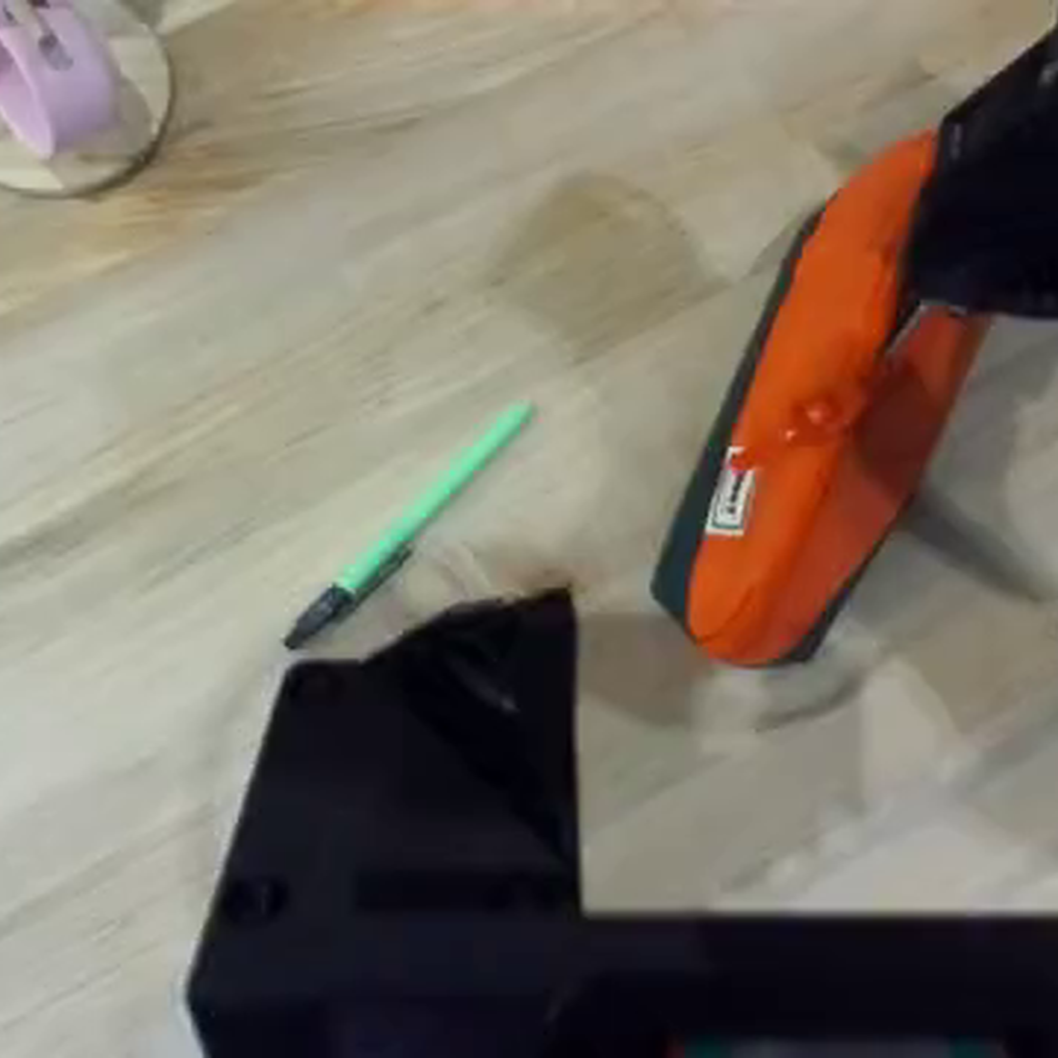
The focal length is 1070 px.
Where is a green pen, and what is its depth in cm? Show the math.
Position in the image: (386, 556)
Edges: (290, 648), (534, 409)
Apparent size = sqrt((534 - 290)**2 + (648 - 409)**2) = 342 px
Real size ~ 14.7 cm
Distance from the camera = focal length * real size / apparent size = 1070 * 14.7 / 342 = 46.0 cm
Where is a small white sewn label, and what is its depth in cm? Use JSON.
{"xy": [730, 504], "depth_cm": 42.2}
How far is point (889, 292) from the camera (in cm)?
40.0
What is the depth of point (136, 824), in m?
0.437
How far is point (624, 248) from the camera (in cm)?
49.5
